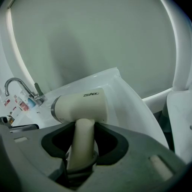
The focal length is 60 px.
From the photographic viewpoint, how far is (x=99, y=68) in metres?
0.35

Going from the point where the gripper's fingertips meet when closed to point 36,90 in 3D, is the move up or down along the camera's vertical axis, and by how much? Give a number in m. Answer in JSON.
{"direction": "up", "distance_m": 0.087}

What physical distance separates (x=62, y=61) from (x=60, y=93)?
22.9 centimetres

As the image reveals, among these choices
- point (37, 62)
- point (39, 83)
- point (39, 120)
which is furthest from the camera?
point (39, 83)

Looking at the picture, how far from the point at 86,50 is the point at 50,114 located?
1.404 ft

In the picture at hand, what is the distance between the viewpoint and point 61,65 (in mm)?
326

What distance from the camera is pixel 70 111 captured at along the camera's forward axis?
8.8cm

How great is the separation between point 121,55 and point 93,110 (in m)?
0.38

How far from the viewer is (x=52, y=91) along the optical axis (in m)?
0.29

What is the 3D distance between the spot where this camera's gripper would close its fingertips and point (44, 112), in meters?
0.32

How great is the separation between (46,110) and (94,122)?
1.099 ft

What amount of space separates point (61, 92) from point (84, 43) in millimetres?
322

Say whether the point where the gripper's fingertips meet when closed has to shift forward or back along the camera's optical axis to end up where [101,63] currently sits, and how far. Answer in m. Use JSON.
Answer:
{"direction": "forward", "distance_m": 0.229}

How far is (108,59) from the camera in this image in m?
0.32

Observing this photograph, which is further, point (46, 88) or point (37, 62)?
point (46, 88)

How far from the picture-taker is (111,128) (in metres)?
0.07

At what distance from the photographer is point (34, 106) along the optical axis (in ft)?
0.94

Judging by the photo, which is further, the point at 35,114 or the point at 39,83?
the point at 39,83

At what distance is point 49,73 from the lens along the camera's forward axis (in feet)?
1.15

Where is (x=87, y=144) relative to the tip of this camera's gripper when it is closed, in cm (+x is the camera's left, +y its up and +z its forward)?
(-1.6, -2.2, -3.4)

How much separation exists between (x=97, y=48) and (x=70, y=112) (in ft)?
1.20

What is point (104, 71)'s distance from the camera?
24.2 cm

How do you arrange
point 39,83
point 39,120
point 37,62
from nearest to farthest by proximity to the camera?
point 39,120
point 37,62
point 39,83

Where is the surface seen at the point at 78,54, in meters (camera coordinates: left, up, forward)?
(0.102, 0.260, 0.294)

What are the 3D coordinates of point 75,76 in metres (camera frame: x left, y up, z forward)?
(0.145, 0.144, 0.378)

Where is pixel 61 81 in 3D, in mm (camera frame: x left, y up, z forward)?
(277, 122, 395)
